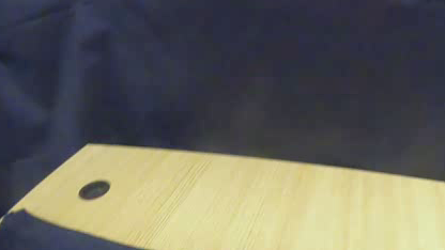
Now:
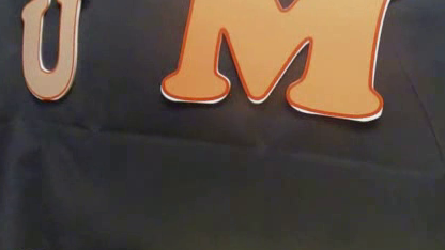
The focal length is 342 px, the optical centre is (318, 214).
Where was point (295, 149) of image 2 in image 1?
out of view
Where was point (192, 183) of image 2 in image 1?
[314, 40]
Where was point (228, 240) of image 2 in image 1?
[356, 117]
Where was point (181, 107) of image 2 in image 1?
out of view
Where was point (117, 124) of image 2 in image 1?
out of view
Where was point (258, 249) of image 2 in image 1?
[394, 129]
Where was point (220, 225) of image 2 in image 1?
[349, 96]
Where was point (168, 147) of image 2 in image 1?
out of view
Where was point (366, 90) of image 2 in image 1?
out of view
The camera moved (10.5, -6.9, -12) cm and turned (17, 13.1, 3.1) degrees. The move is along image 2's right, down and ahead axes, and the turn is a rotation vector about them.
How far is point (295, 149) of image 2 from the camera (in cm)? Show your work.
In image 1: out of view, so can't triangulate
Depth by eye ≈ 52.9 cm
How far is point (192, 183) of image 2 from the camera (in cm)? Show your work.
In image 1: (314, 40)
Lens distortion: too large to triangulate
Depth by eye ≈ 55.6 cm
